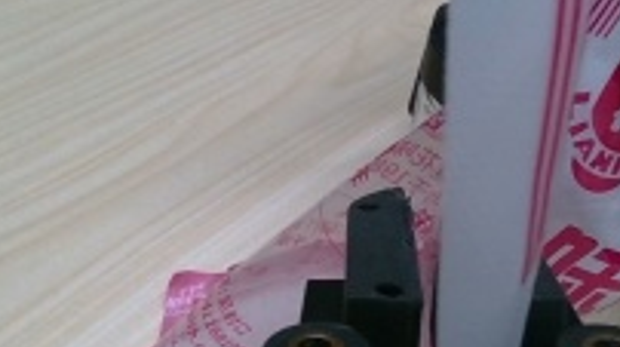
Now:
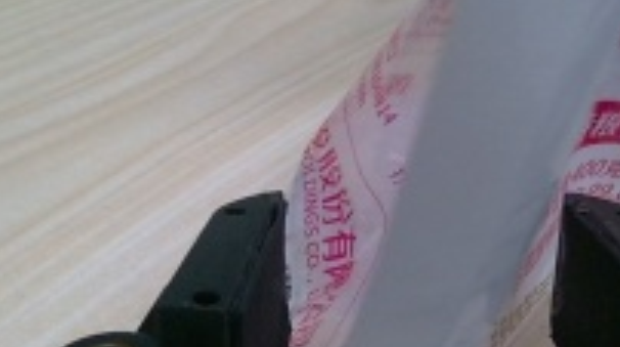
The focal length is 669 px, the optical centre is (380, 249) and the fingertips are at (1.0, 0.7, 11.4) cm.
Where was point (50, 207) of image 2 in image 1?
[25, 304]
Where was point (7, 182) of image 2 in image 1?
out of view
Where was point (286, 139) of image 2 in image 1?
[247, 226]
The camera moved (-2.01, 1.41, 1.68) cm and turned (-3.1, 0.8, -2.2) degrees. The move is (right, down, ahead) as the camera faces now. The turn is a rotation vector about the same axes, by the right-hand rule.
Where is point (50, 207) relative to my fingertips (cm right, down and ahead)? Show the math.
Same point in image 1: (25, 304)
Lens distortion: small
Corrected for the turn = (25, 304) rotated by (3.1, -0.8, 2.2) degrees = (13, 254)
Disparity in y = 254 - 207 = 47 px
Pixels from centre = 254 - 249 = 5 px
Depth = (focal length * move down - pixels from centre * move ahead) / disparity = (669 * 1.41 - 5 * 1.68) / 47 = (943.29 - 8.4) / 47 = 934.89 / 47 = 19.9 cm
Right of the camera = (x - centre x) * depth / focal length = (50 - 380) * 19.9 / 669 = -9.8 cm
Down from the camera = (y - centre y) * depth / focal length = (207 - 249) * 19.9 / 669 = -1.2 cm
From the fingertips = (right, down, depth) - fingertips = (-9.8, -1.2, 19.9) - (1.0, 0.7, 11.4) = (-10.8, -1.9, 8.5) cm
If I closed now, would that point be between the fingertips? no
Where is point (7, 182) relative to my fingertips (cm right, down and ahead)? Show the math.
Same point in image 1: out of view, so can't triangulate
Estimated depth ≈ 19.5 cm
Right of the camera = (x - centre x) * depth / focal length = (7 - 380) * 19.5 / 669 = -10.9 cm
Down from the camera = (y - centre y) * depth / focal length = (182 - 249) * 19.5 / 669 = -2.0 cm
From the fingertips = (right, down, depth) - fingertips = (-10.9, -2.0, 19.5) - (1.0, 0.7, 11.4) = (-11.9, -2.7, 8.1) cm
If I closed now, would that point be between the fingertips? no
